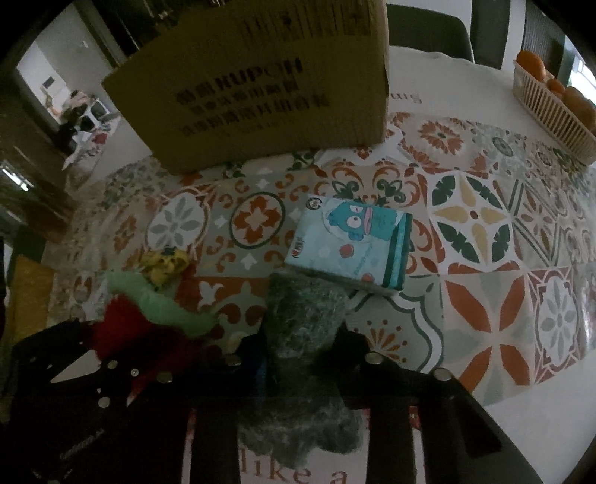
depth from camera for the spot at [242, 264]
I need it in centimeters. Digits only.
17
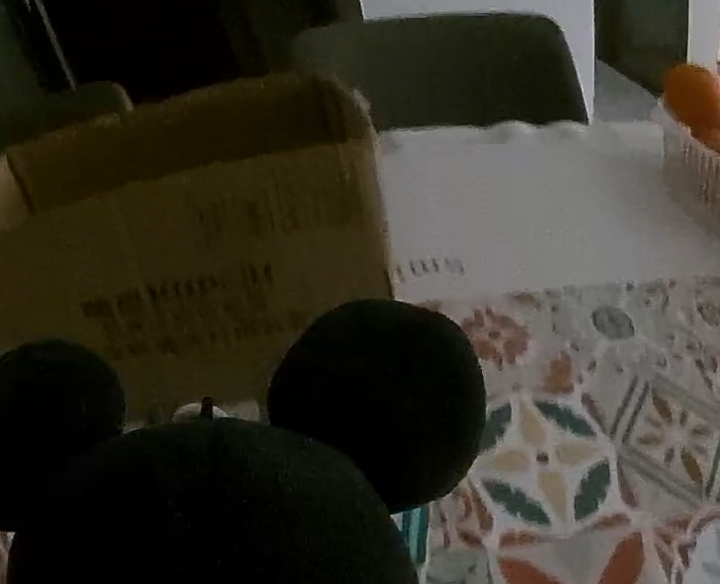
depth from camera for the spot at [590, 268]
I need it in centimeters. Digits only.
46
